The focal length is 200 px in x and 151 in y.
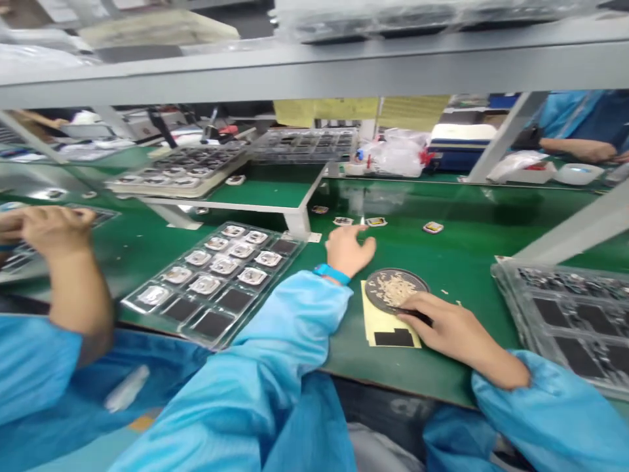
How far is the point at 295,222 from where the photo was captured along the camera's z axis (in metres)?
0.46

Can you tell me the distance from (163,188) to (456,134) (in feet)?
3.00

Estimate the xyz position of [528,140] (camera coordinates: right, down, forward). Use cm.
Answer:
(72.1, -42.6, 64.8)

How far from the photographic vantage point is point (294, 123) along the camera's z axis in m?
0.64

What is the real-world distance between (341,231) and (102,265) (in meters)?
0.60

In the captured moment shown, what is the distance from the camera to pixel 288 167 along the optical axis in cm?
62.0

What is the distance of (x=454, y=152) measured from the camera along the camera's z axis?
2.441 feet

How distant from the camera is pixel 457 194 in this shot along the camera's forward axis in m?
0.76

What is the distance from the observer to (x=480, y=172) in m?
0.64

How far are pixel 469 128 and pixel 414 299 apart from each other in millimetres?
872

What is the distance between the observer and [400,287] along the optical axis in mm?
385

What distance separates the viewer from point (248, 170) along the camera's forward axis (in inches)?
22.95

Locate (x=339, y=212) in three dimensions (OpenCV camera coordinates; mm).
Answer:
(110, -136, 904)

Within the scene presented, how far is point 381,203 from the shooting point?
2.902ft

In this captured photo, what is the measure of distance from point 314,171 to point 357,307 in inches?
20.33

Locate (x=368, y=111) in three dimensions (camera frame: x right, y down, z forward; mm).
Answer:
(152, -461, 557)

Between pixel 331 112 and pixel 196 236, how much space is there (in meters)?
0.64
